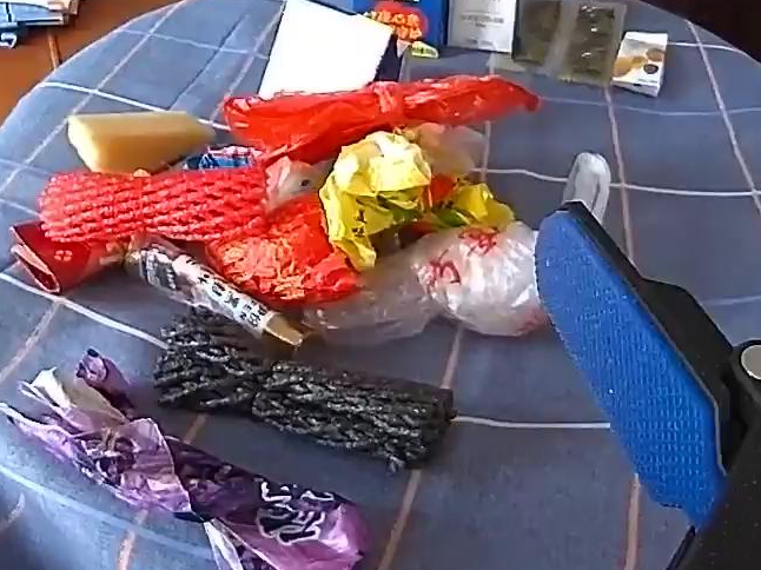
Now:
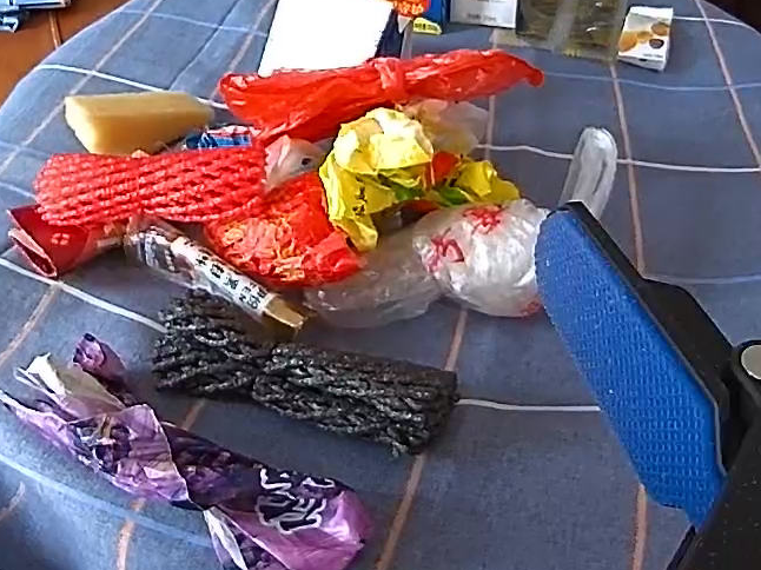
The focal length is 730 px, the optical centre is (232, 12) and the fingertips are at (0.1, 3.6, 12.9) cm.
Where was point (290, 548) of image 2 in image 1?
[290, 559]
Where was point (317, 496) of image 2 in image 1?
[316, 509]
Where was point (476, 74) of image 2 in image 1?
[473, 100]
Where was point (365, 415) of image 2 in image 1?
[364, 431]
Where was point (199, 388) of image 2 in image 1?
[201, 403]
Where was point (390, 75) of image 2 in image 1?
[389, 100]
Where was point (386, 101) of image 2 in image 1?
[386, 125]
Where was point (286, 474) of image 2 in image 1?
[287, 486]
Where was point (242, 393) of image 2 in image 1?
[243, 409]
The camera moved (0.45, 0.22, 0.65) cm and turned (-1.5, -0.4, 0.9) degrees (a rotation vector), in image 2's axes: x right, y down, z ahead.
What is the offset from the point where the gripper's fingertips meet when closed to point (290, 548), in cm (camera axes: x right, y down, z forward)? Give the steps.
Same point in image 1: (290, 559)
Lens distortion: too large to triangulate
Depth by eye ≈ 18.9 cm
Right of the camera ≈ 1.9 cm
Down from the camera ≈ 17.4 cm
From the fingertips = (right, down, depth) - fingertips = (1.9, 17.4, 18.9) - (0.1, 3.6, 12.9) = (1.8, 13.8, 6.0) cm
If I closed now, would that point be between the fingertips? no
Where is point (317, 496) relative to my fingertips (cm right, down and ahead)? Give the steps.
Same point in image 1: (316, 509)
Lens distortion: too large to triangulate
Depth by eye ≈ 20.4 cm
Right of the camera ≈ 2.8 cm
Down from the camera ≈ 16.2 cm
From the fingertips = (right, down, depth) - fingertips = (2.8, 16.2, 20.4) - (0.1, 3.6, 12.9) = (2.7, 12.6, 7.5) cm
If I closed now, would that point be between the fingertips? no
